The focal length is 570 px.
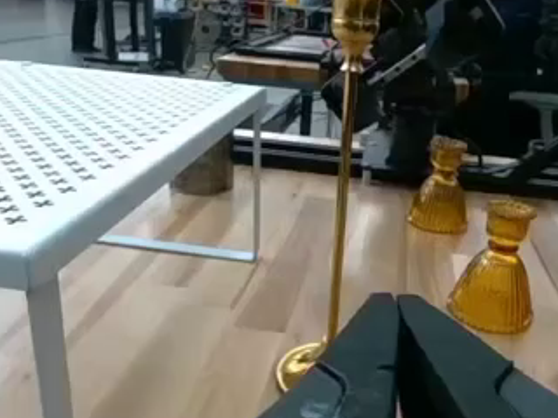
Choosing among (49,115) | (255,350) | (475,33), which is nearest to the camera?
(49,115)

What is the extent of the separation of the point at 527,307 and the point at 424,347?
0.401 metres

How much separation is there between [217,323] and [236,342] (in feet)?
0.095

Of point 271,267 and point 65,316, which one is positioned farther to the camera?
point 271,267

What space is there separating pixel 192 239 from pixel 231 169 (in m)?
0.166

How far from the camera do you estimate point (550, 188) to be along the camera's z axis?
2.420 ft

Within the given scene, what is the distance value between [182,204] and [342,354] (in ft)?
1.978

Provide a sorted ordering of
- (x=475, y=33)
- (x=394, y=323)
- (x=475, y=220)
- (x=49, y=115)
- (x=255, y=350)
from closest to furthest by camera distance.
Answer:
(x=394, y=323), (x=49, y=115), (x=255, y=350), (x=475, y=33), (x=475, y=220)

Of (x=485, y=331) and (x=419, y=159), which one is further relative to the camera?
(x=419, y=159)

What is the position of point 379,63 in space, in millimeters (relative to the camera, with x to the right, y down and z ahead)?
(103, -147, 572)

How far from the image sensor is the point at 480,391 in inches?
2.56

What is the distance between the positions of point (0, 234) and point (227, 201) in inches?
19.05

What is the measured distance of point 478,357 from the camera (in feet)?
0.242

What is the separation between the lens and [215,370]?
0.394 metres

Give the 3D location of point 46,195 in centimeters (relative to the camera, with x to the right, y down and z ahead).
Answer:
(-8.8, -0.5, 22.9)

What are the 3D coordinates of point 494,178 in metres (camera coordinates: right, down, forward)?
(0.297, -0.042, 0.751)

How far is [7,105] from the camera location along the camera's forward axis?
1.192 ft

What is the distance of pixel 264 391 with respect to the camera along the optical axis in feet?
1.228

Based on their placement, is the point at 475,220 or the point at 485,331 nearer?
the point at 485,331

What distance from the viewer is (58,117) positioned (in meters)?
0.343

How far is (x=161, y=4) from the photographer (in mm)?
3886

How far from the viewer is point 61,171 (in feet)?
0.839

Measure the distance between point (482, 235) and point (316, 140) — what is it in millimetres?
337
